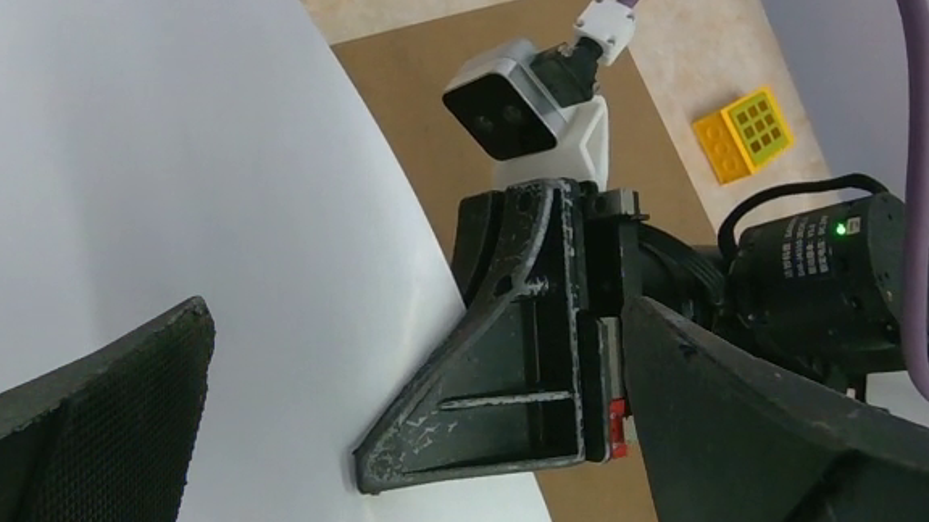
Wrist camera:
the brown board at [399, 63] offset from the fingertips along pointing direction - 0.309 meters.
the brown board at [399, 63] L-R distance from jaws - Left by 0.014 meters.
